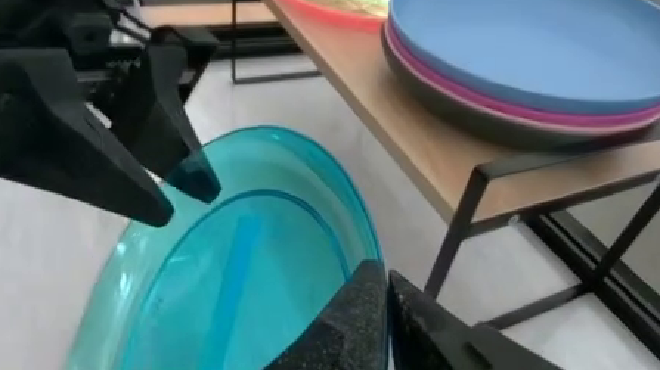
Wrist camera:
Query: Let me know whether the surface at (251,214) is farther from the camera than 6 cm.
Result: Yes.
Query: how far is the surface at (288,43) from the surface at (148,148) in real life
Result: Approx. 45.1 cm.
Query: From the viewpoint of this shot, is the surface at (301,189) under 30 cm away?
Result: Yes.
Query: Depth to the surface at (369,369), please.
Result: Approx. 6.0 cm.
